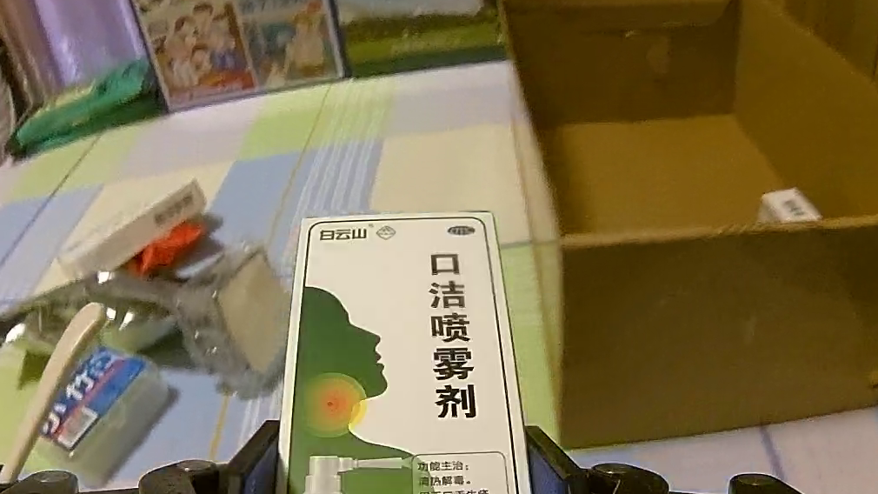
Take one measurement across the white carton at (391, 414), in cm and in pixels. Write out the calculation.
True size: about 4.3 cm
Opposite edges: (282, 413), (521, 417)
Apparent size = sqrt((521 - 282)^2 + (417 - 413)^2) = 239 px
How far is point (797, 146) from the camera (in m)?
0.411
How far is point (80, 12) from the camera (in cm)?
145.5
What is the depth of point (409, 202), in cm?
50.7
